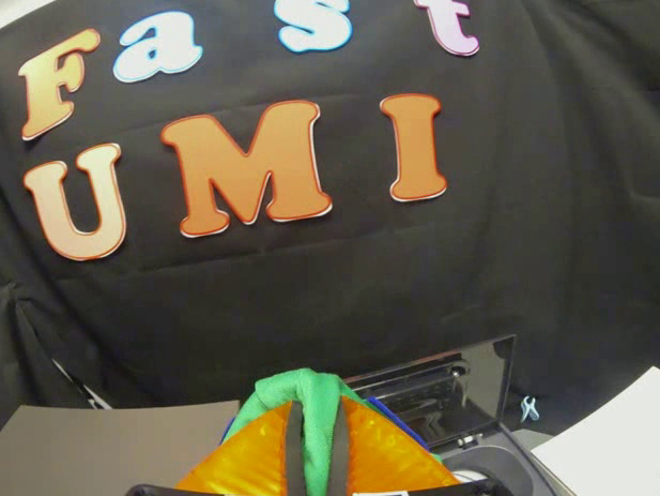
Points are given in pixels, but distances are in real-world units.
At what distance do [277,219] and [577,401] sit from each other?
5.086 ft

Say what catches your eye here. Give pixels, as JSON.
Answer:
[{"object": "grey top-loading washing machine", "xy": [517, 482]}, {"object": "bright green cloth garment", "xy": [308, 397]}]

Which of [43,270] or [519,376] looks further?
[519,376]

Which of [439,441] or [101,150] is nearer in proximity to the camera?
[439,441]

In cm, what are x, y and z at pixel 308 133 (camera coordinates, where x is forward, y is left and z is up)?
(81.1, 5.1, 32.5)

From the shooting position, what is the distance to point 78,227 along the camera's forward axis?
71.4cm

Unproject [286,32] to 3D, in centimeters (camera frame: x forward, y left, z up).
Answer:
(73.7, 11.0, 65.6)

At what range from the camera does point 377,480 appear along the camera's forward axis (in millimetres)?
75

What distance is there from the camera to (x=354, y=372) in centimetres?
101.9

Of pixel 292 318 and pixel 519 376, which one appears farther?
pixel 519 376

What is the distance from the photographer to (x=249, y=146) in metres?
0.780

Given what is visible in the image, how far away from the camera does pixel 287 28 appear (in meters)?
0.734

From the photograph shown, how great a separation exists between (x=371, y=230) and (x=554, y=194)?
744 mm

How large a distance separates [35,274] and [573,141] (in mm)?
1894

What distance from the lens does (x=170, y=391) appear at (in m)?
0.937

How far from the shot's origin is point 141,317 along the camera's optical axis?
33.04 inches

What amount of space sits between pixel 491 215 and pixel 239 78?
0.879 metres

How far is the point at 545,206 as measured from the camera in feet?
3.459
